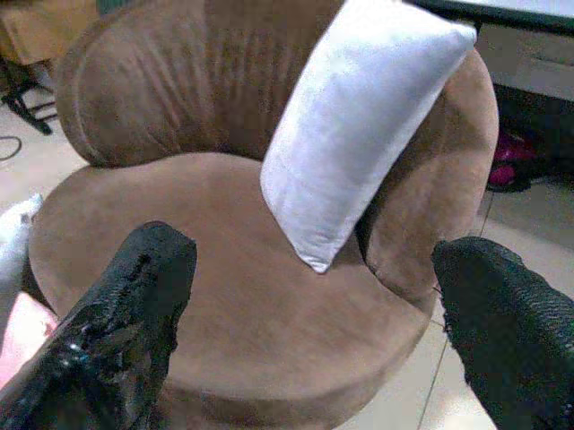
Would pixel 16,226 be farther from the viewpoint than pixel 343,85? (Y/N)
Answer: Y
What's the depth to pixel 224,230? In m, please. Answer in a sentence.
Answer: The range from the camera to pixel 224,230 is 0.656m.
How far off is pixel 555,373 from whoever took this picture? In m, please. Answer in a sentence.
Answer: Pixel 555,373 sits 0.062m from the camera.
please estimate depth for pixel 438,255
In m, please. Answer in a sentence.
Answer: Pixel 438,255 sits 0.105m from the camera.
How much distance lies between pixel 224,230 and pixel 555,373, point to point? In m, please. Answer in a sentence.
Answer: Measured point to point, pixel 224,230 and pixel 555,373 are 0.615m apart.
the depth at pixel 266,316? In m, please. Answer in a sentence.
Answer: Pixel 266,316 sits 0.539m from the camera.
